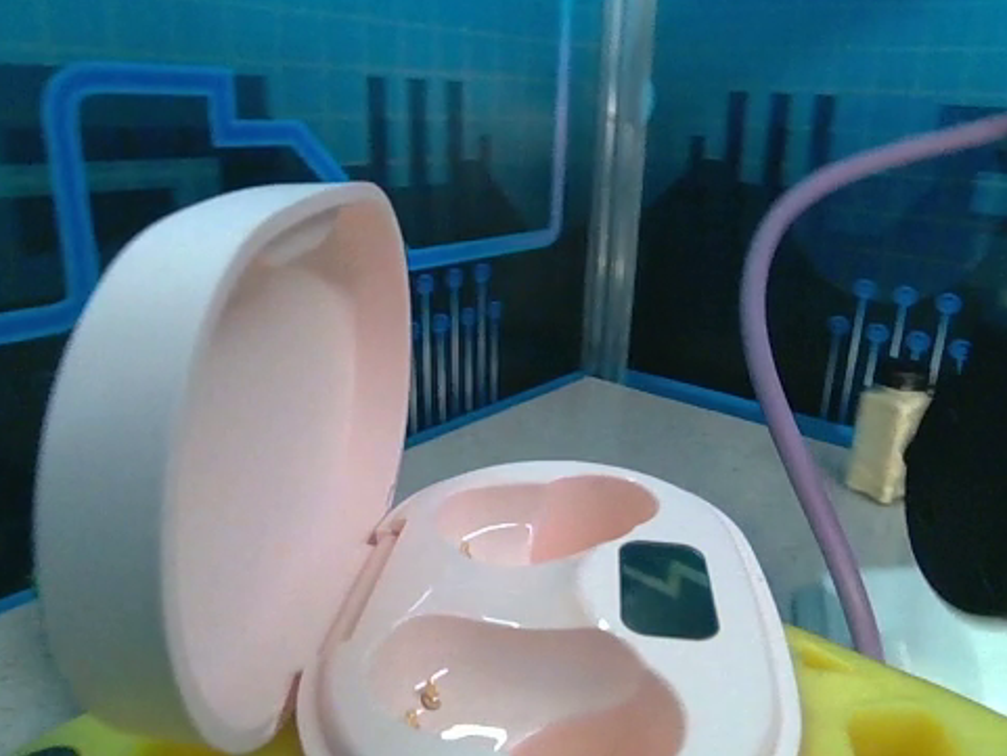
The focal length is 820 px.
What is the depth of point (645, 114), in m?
0.850
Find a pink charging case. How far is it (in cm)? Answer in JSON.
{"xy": [530, 669], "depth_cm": 6.7}
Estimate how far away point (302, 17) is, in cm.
56.5
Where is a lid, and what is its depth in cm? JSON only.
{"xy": [229, 417], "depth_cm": 6.6}
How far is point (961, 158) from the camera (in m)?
0.682
